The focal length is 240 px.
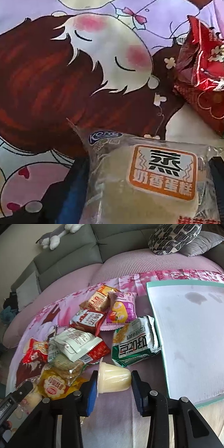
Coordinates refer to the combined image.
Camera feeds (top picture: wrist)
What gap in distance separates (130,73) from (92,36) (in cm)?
4.7

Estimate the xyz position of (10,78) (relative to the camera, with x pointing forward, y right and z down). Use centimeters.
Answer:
(16.0, -7.5, -2.3)

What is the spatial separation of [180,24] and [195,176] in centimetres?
17.5

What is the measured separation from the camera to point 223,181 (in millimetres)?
86

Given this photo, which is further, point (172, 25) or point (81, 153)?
point (172, 25)

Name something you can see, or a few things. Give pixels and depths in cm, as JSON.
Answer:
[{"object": "steamed cake packet", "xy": [152, 190], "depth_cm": 9.4}]

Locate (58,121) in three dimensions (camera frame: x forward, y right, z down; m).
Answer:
(0.154, -0.036, 0.006)

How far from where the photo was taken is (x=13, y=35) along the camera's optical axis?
7.11 inches

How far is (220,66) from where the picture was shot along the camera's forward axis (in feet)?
0.477

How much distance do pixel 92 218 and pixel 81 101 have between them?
87 mm

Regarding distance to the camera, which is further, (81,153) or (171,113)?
(171,113)

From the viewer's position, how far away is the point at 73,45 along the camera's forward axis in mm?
187

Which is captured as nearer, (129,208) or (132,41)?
(129,208)

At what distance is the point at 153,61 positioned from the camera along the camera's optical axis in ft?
0.642

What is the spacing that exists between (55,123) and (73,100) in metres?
0.022

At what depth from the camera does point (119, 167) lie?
10.3 centimetres

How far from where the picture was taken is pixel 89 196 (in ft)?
0.339

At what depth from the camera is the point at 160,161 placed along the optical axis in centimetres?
10.0
